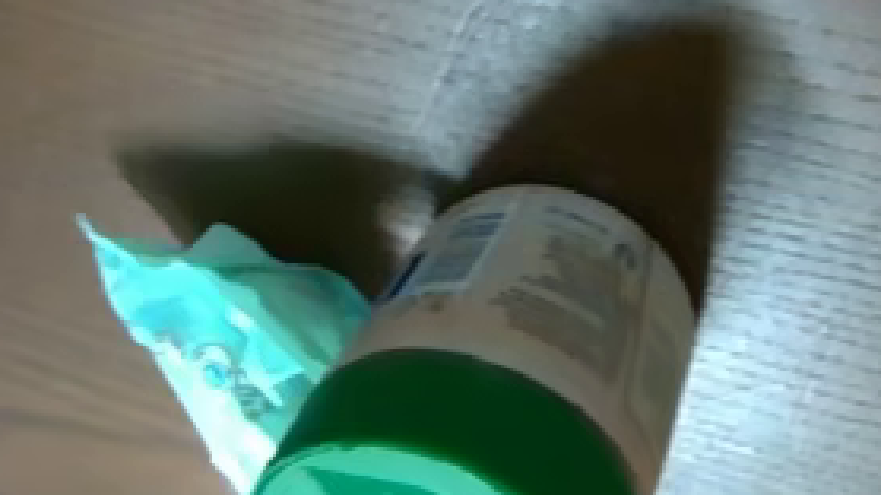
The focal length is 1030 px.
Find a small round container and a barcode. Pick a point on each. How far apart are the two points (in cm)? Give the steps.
Small round container: pixel (457, 483), depth ≈ 15.3 cm
Barcode: pixel (451, 261), depth ≈ 19.3 cm
Gap across the image ≈ 3.3 cm
Depth gap = 19.3 − 15.3 = 4.0 cm
Distance = √(gap across the image² + depth gap²) = √(3.3² + 4.0²) = 5.2 cm
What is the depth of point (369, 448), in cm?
15.5
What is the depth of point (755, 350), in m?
0.230
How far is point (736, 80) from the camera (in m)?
0.197
